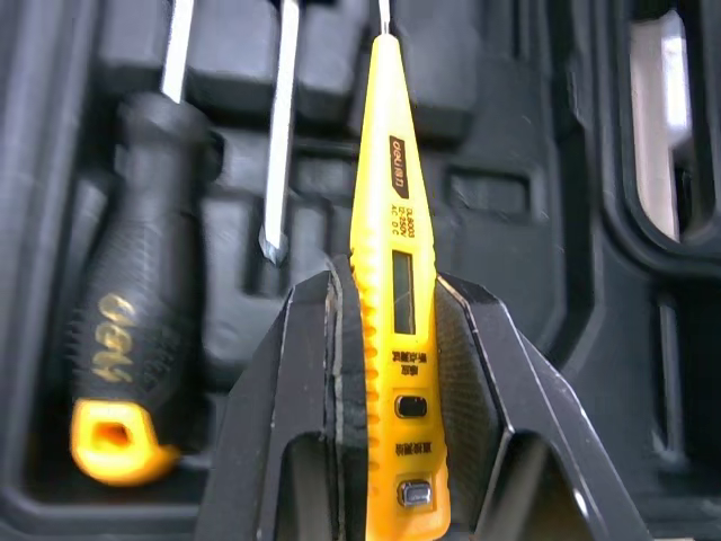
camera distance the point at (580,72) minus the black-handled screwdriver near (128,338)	1.5 inches
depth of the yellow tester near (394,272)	3.5 inches
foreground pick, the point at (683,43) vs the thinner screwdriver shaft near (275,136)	the thinner screwdriver shaft near (275,136)
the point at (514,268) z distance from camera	4.9 inches
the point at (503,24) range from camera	5.4 inches
